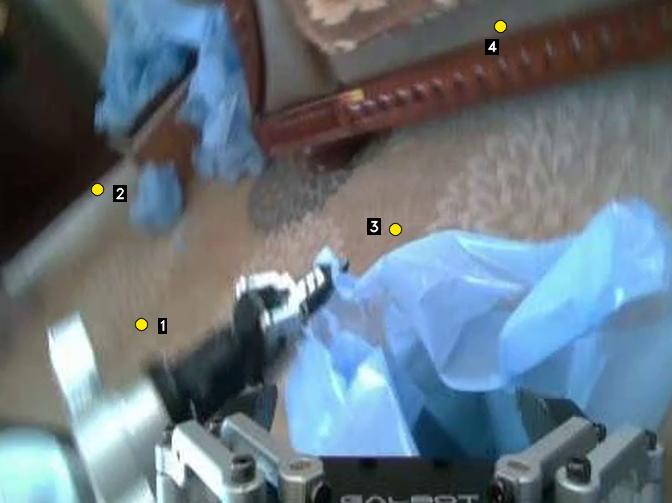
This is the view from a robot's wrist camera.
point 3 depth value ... 96 centimetres
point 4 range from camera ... 79 centimetres
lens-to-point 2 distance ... 210 centimetres
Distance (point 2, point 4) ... 181 centimetres
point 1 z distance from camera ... 128 centimetres
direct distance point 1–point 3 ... 70 centimetres
